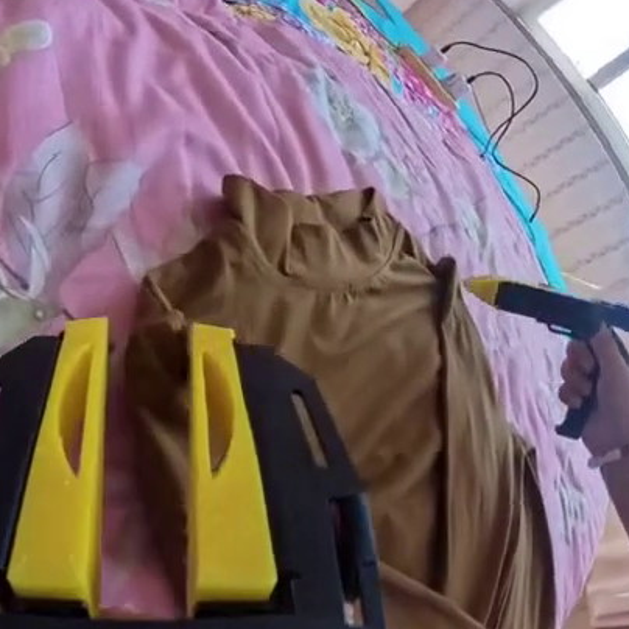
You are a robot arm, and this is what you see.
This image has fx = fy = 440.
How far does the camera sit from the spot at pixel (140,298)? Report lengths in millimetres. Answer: Approximately 193 millimetres.
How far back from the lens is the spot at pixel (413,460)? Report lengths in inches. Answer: Roughly 11.5 inches.
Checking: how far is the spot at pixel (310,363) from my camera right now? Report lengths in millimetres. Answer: It's about 256 millimetres away.
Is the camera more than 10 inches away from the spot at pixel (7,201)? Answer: Nope.
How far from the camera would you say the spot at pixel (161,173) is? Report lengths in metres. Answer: About 0.223 metres.
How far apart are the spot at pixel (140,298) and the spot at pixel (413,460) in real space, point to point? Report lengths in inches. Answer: About 8.1 inches.
